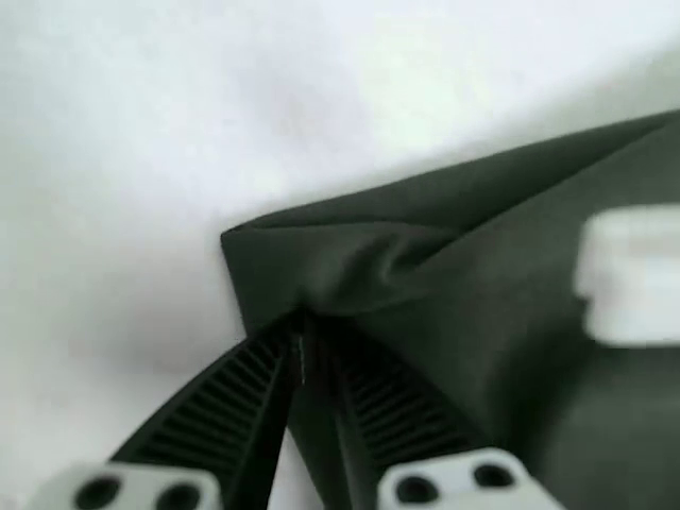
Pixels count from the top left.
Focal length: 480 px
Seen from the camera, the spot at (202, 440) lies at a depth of 0.085 m.
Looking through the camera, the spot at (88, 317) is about 0.139 m away.
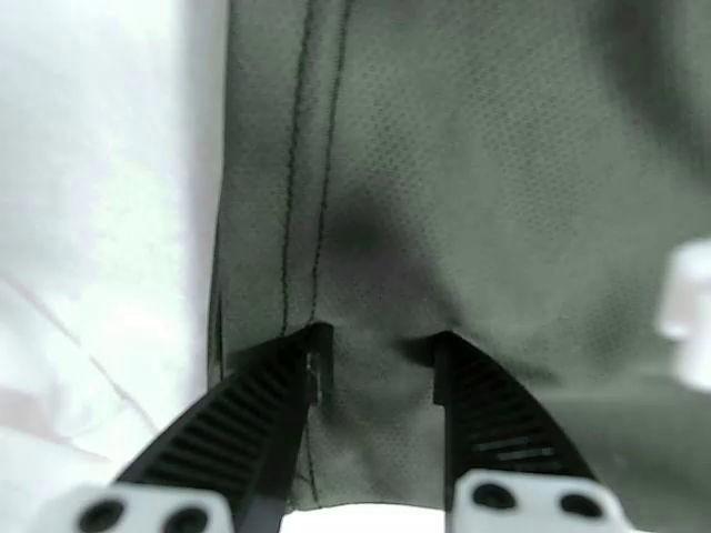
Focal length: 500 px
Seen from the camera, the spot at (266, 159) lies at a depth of 0.103 m.
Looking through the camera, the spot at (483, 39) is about 0.093 m away.
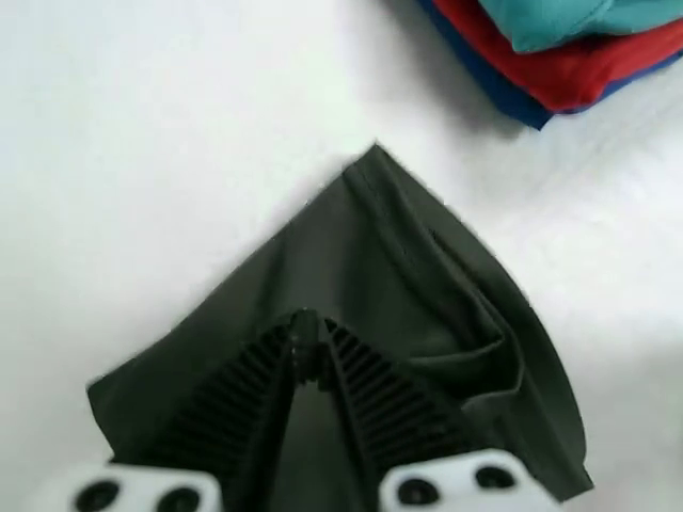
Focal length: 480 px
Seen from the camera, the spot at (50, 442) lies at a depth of 0.208 m.
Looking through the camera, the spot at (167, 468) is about 0.079 m away.
